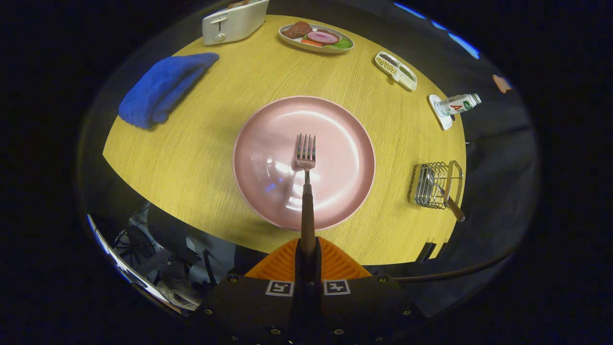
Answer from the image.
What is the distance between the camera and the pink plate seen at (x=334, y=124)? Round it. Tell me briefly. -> 24 centimeters or so.
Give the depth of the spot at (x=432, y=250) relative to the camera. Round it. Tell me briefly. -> 33 centimeters.
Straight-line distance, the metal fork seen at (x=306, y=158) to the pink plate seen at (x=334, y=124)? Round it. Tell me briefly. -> That's roughly 9 centimeters.
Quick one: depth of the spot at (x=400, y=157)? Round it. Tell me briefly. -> Close to 30 centimeters.
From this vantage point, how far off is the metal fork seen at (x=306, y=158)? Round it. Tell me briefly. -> About 21 centimeters from the camera.
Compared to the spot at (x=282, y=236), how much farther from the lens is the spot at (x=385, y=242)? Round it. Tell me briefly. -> The spot at (x=385, y=242) is farther by 6 centimeters.
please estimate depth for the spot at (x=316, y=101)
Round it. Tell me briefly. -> 21 centimeters from the camera.
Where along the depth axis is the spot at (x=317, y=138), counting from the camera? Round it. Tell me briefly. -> Maybe 23 centimeters.
